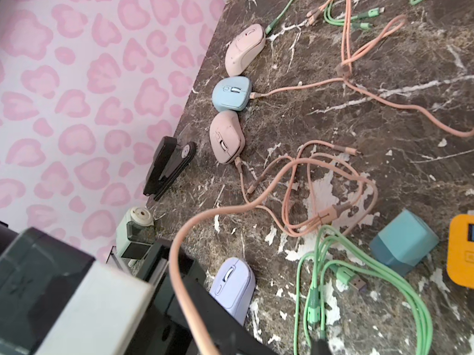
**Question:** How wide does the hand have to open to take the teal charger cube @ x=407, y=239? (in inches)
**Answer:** 1.8 in

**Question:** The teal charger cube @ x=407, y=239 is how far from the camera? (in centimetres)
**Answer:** 25.3 cm

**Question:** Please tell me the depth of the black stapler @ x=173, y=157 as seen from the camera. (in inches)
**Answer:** 25.8 in

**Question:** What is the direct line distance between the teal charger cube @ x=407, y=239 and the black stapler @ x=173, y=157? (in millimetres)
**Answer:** 514 mm

